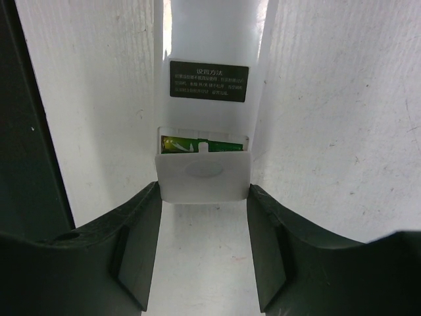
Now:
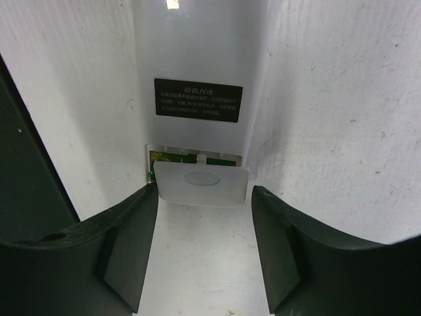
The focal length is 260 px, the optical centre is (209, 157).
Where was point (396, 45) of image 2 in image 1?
[367, 85]
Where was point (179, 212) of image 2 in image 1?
[171, 220]
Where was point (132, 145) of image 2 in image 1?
[136, 151]
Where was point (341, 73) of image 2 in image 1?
[323, 103]
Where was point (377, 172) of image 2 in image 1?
[351, 193]
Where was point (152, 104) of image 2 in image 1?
moved
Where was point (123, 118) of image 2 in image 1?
[132, 126]
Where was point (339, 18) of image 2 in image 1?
[322, 59]
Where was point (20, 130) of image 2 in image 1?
[33, 129]
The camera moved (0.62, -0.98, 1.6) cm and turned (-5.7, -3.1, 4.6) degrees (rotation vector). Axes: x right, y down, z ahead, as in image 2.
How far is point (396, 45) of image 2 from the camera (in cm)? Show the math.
In image 1: (367, 85)
Lens distortion: small
Without the rotation = (367, 85) rotated by (5.7, 3.1, -4.6) degrees = (385, 39)
Shift in x = 385 - 396 = -11 px
Pixels from centre = 385 - 209 = 176 px
Depth = (focal length · move right - pixels from centre · move ahead) / shift = (260 · 0.62 - 176 · 1.6) / (-11) = (161.2 - 281.6) / (-11) = -120.4 / (-11) = 10.9 cm
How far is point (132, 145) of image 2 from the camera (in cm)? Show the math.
In image 1: (136, 151)
Lens distortion: small
Without the rotation = (136, 151) rotated by (5.7, 3.1, -4.6) degrees = (149, 131)
Shift in x = 149 - 132 = 17 px
Pixels from centre = 149 - 209 = -60 px
Depth = (focal length · move right - pixels from centre · move ahead) / shift = (260 · 0.62 - (-60) · 1.6) / 17 = (161.2 - (-96)) / 17 = 257.2 / 17 = 15.1 cm
